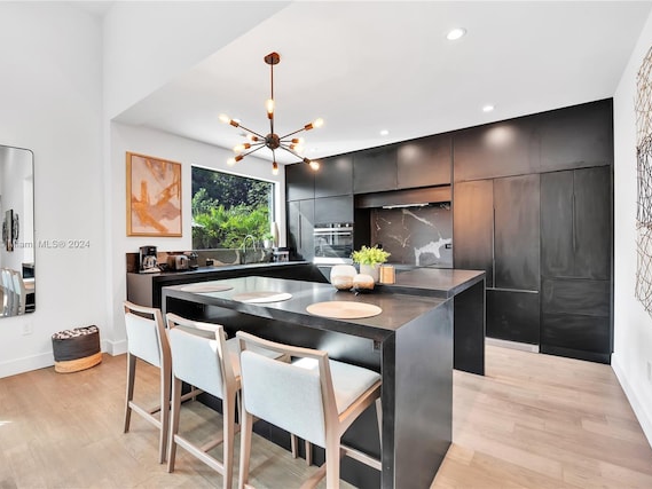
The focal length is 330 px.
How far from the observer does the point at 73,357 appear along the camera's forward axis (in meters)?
2.96

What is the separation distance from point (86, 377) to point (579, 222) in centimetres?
494

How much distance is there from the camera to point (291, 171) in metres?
5.63

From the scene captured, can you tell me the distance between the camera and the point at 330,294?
201cm

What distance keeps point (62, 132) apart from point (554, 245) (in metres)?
5.24

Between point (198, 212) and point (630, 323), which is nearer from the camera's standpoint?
point (630, 323)

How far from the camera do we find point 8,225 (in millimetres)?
2878

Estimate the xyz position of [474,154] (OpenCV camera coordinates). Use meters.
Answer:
(1.74, -1.07, 3.93)

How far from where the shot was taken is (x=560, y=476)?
1.75 meters

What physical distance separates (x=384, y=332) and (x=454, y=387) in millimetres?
1920

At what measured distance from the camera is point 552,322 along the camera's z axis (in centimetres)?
354

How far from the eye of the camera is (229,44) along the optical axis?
220 centimetres

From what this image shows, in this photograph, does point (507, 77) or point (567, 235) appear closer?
point (507, 77)

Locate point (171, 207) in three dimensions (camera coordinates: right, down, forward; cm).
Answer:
(-194, -46, 397)

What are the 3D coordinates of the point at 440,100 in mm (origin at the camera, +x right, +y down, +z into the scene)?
(1093, -1392, 3198)

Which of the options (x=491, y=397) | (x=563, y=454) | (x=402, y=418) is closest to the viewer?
(x=402, y=418)

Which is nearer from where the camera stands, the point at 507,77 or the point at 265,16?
the point at 265,16

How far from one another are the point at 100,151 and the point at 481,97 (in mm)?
4045

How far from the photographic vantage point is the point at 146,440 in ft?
6.43

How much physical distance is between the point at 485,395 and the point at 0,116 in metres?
4.87

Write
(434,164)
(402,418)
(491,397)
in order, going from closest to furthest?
(402,418) < (491,397) < (434,164)

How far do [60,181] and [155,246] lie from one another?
112 centimetres

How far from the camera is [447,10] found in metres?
1.96
